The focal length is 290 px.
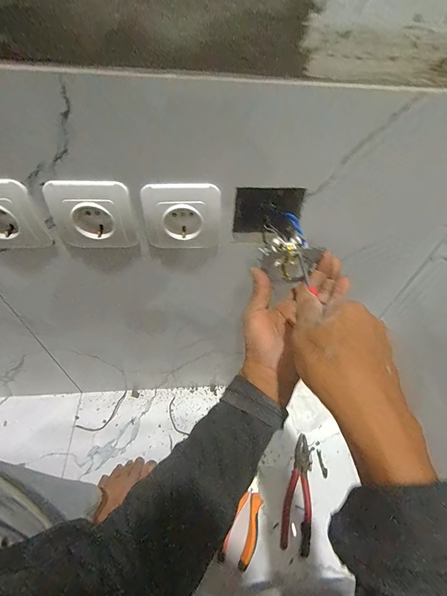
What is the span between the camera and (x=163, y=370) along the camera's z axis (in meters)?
0.706

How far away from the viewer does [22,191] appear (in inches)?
10.89

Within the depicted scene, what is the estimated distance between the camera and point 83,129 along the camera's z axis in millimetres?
244

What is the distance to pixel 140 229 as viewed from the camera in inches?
12.59

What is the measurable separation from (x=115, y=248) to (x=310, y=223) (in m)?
0.253

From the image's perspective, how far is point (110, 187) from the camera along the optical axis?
0.902 feet

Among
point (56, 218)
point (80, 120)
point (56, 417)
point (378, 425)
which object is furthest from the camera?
point (56, 417)

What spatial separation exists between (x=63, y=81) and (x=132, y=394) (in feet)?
1.988

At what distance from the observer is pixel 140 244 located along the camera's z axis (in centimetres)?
33.8

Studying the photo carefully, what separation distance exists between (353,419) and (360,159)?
9.32 inches

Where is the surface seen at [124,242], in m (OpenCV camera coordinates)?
(-0.113, -0.063, 0.329)

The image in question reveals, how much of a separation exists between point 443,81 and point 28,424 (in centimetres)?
85.7

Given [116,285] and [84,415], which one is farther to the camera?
[84,415]

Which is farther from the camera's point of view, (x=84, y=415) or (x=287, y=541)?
(x=84, y=415)

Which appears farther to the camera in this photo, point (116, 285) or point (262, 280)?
point (116, 285)

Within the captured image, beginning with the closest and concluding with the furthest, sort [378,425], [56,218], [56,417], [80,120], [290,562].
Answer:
[378,425] → [80,120] → [56,218] → [290,562] → [56,417]

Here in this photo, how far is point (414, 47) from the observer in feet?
0.764

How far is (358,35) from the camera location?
22.2cm

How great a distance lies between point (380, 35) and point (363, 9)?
0.081 feet

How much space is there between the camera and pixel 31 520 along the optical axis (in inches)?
11.16

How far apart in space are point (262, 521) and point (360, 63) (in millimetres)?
677

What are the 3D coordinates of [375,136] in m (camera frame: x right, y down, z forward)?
(0.139, -0.147, 0.264)

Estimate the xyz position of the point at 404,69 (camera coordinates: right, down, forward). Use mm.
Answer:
(153, -193, 244)
